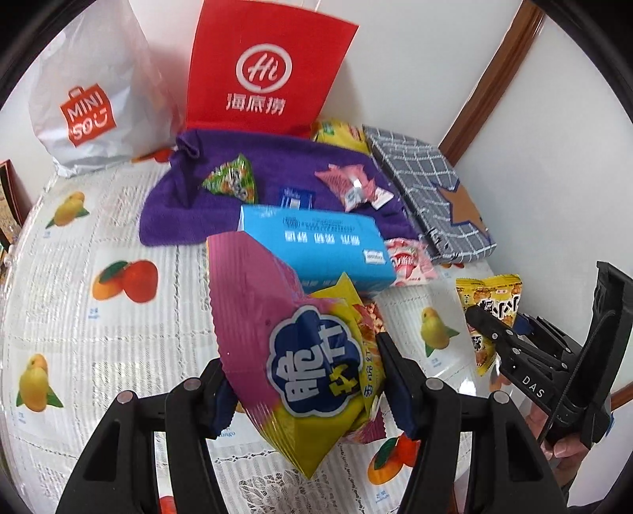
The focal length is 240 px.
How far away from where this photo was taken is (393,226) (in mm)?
323

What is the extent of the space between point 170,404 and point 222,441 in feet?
0.445

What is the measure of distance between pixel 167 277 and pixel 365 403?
224 mm

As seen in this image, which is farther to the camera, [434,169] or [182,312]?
[434,169]

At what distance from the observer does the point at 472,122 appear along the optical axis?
19.37 inches

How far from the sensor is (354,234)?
0.819 feet

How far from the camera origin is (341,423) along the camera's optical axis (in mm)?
79

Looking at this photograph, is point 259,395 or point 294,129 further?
point 294,129

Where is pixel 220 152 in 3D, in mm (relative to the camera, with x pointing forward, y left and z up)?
(347, 152, 203)

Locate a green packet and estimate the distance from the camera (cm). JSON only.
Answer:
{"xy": [234, 182], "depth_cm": 27.7}

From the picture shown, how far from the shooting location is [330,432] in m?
0.078

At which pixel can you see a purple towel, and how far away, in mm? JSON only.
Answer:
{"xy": [273, 174], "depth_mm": 356}

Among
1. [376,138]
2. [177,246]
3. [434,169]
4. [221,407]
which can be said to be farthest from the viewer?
[434,169]

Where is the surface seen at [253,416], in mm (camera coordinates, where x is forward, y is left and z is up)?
(80, 23, -54)

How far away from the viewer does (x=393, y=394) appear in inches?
3.33

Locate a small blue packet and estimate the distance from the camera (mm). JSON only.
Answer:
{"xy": [295, 198], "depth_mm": 312}

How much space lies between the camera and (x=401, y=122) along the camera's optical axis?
52.5 centimetres

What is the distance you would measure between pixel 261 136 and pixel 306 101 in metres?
0.097

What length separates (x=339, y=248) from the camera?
233 mm

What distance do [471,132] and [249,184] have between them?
67.1cm
